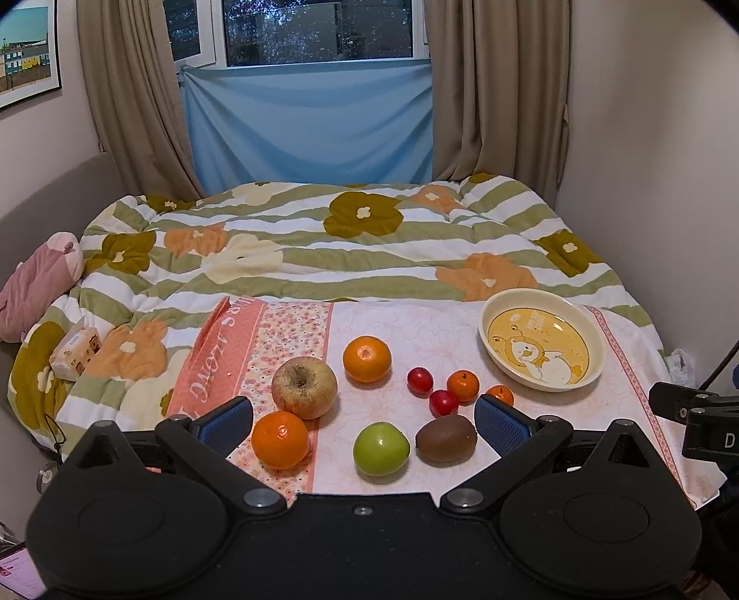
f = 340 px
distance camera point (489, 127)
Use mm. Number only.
1143
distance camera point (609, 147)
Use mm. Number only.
949
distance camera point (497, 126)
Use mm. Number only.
1159
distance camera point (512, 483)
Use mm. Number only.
65
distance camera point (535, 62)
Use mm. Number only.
1011
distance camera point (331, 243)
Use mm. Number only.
1014
